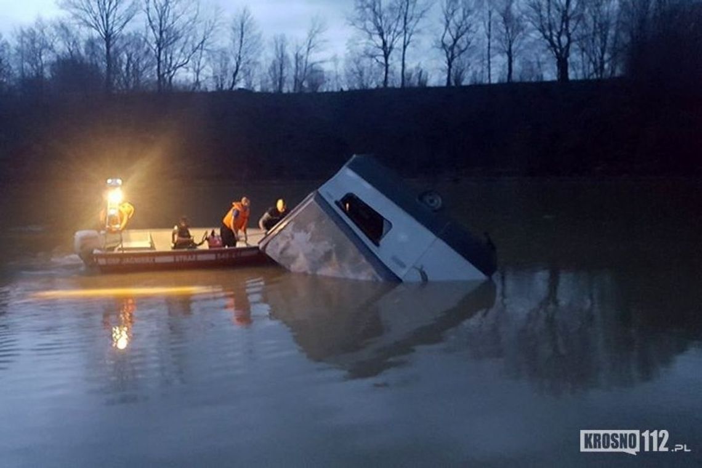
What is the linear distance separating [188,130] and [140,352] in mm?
45294

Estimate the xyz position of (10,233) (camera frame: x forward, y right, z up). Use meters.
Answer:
(25.58, -9.23, 0.03)

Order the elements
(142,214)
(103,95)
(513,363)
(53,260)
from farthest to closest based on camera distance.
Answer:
(103,95) > (142,214) > (53,260) > (513,363)

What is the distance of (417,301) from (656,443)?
20.6ft

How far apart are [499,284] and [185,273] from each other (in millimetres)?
5561

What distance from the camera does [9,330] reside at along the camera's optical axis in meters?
12.1

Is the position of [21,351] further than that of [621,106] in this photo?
No

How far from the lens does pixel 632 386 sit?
9.12m

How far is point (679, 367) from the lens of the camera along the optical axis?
32.1ft

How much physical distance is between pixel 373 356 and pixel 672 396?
325 centimetres

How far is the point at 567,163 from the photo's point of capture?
4988 centimetres

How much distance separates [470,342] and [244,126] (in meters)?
45.7

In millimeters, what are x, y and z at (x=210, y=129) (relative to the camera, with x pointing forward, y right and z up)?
(54969, -8201, 6084)

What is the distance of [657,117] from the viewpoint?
5075 centimetres

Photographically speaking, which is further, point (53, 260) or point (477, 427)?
point (53, 260)

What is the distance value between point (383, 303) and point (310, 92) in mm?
47113

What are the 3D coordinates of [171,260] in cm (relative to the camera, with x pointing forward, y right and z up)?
(1661, -316, -46)

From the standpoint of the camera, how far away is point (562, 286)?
15047 millimetres

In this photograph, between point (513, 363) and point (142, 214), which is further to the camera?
point (142, 214)

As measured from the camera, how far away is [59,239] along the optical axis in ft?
77.7

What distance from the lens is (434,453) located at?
292 inches

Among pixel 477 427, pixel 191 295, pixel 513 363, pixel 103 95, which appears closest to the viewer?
pixel 477 427

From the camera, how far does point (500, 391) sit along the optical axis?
895 cm
